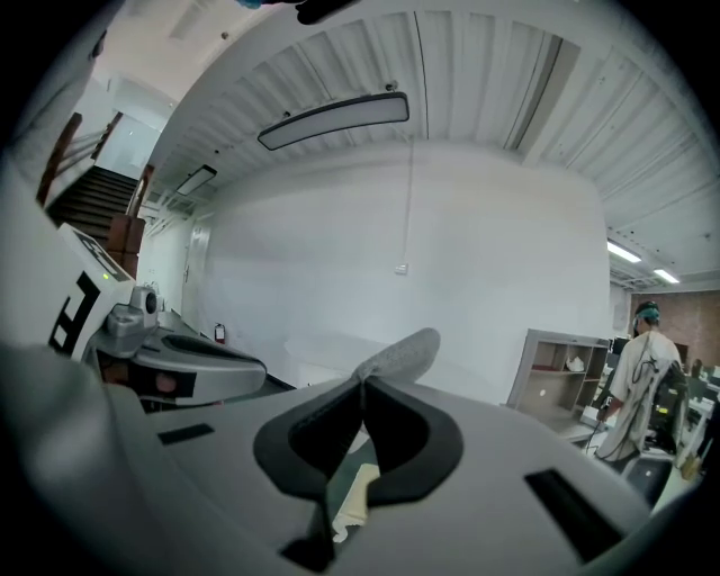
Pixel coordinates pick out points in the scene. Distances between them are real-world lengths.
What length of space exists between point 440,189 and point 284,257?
5.390ft

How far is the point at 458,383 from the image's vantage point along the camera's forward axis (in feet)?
2.314

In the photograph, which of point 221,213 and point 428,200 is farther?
point 221,213

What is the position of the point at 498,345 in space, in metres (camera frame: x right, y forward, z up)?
(1.036, 1.049, -0.418)

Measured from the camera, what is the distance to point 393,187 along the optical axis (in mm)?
1400

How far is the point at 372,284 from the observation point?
1380 mm

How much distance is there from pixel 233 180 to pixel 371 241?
2.866m

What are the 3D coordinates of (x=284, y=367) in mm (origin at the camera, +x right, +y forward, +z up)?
(-801, 1581, -791)

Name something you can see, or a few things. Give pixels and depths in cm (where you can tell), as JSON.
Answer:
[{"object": "seat", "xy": [353, 497]}, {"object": "cloth", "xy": [402, 351], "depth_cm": 12.5}]

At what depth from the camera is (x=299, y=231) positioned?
1653 millimetres

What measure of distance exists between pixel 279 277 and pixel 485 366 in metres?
2.031

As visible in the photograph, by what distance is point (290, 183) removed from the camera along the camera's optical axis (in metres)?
1.778

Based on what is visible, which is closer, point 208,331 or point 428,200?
point 428,200

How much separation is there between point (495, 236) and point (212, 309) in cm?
351.1

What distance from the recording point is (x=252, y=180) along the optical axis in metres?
2.049

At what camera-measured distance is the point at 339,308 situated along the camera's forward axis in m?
1.449

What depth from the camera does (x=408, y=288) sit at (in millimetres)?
1293

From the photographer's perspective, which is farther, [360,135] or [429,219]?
[360,135]
